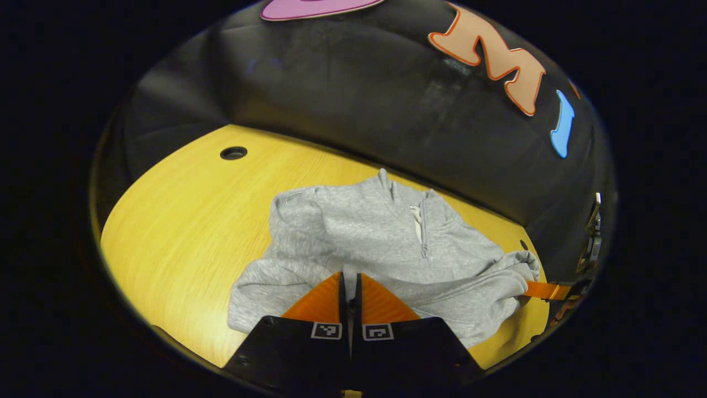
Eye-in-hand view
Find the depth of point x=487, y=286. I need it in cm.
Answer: About 16.7 centimeters.
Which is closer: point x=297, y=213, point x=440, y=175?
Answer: Point x=297, y=213.
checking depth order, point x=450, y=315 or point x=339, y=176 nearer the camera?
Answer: Should be point x=450, y=315.
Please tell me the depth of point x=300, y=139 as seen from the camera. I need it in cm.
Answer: It's 35.0 centimeters away.
